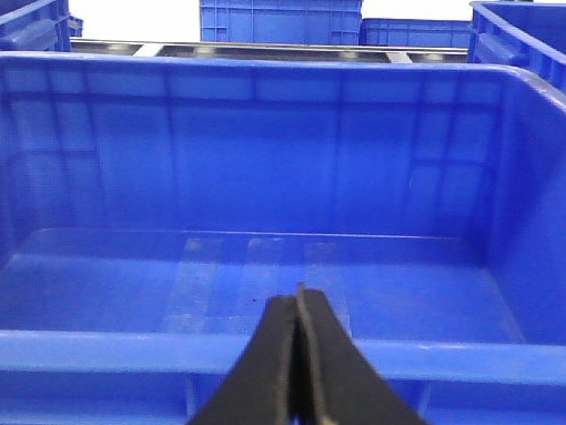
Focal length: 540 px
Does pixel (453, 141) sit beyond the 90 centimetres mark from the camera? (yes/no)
No
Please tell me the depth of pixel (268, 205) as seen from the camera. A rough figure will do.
About 47 centimetres
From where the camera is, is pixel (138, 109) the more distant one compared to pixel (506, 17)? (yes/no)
No
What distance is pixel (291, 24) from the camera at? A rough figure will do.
About 117 centimetres
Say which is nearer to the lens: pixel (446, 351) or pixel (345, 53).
Pixel (446, 351)
